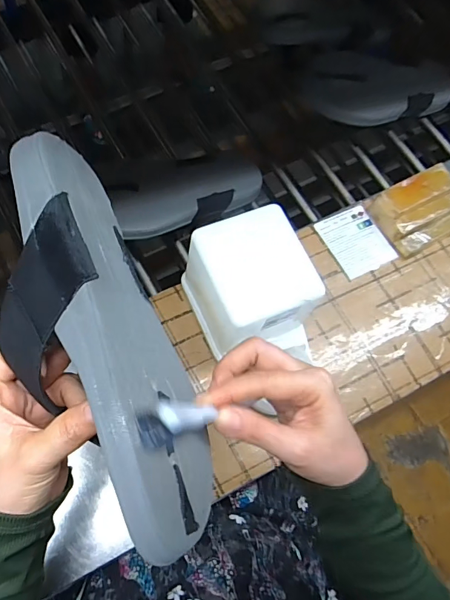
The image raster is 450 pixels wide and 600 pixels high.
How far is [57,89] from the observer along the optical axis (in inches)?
44.81

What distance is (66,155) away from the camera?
11.36 inches

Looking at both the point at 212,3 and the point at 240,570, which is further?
the point at 212,3

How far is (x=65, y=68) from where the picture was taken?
1.13 metres

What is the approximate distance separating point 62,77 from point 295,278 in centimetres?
104.4

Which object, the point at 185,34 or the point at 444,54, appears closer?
the point at 444,54

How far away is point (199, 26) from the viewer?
1219 millimetres

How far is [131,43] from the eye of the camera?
118.9 cm

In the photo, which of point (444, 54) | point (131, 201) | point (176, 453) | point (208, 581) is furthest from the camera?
point (444, 54)

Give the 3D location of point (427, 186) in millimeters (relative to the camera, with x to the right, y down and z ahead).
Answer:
(242, -131, 571)

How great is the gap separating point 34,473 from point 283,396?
0.15 metres

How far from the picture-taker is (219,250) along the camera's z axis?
1.335ft

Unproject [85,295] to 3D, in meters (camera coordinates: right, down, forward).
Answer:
(-0.077, -0.002, 0.220)

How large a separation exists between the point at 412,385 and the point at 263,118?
101.4cm

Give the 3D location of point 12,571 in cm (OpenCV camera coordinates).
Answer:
(-13.3, 17.0, 21.7)

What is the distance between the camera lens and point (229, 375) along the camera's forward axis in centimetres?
27.0

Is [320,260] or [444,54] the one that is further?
[444,54]

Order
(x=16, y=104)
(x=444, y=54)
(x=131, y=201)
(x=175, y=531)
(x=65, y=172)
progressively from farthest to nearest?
1. (x=16, y=104)
2. (x=444, y=54)
3. (x=131, y=201)
4. (x=65, y=172)
5. (x=175, y=531)

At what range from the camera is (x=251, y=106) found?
1.31 metres

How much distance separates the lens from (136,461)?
0.18 metres

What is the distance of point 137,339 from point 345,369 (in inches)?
12.07

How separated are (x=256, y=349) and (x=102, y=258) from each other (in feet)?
0.38

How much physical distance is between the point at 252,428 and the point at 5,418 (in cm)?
14.7
